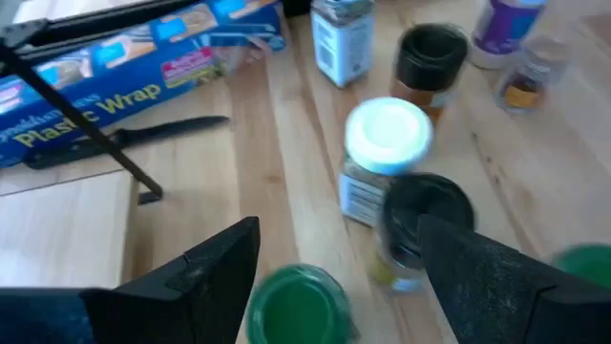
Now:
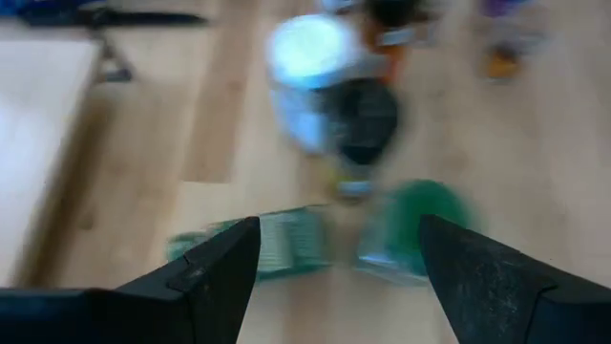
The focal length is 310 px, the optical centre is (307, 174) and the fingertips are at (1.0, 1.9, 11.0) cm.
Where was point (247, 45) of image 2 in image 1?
[271, 133]
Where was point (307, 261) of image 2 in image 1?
out of view
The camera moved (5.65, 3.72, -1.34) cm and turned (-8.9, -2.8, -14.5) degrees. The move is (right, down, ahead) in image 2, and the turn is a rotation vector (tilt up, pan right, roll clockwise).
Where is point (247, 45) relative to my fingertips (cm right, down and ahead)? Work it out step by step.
Same point in image 1: (271, 133)
Lens distortion: small
With the camera's turn undone = (271, 133) rotated by (8.9, 2.8, 14.5) degrees = (303, 77)
Disparity in x = 303 - 247 = 56 px
Pixels from centre = 303 - 307 = -4 px
Depth = (focal length · move right - pixels from centre · move ahead) / disparity = (310 · 5.65 - (-4) · (-1.34)) / 56 = (1751.5 - 5.36) / 56 = 1746.14 / 56 = 31.2 cm
Right of the camera = (x - centre x) · depth / focal length = (247 - 307) · 31.2 / 310 = -6.0 cm
Down from the camera = (y - centre y) · depth / focal length = (45 - 174) · 31.2 / 310 = -13.0 cm
From the fingertips = (right, down, depth) - fingertips = (-6.0, -13.0, 31.2) - (1.0, 1.9, 11.0) = (-7.0, -14.9, 20.2) cm
Would closing now pinch that exact spot? no
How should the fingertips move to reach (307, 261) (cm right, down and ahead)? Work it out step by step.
Same point in image 1: out of view, so can't triangulate
Depth ≈ 19.5 cm
Right of the camera = (x - centre x) · depth / focal length = (307 - 307) · 19.5 / 310 = 0.0 cm
Down from the camera = (y - centre y) · depth / focal length = (261 - 174) · 19.5 / 310 = 5.5 cm
From the fingertips = (right, down, depth) - fingertips = (0.0, 5.5, 19.5) - (1.0, 1.9, 11.0) = (-1.0, 3.6, 8.5) cm
Would closing now pinch that exact spot? no
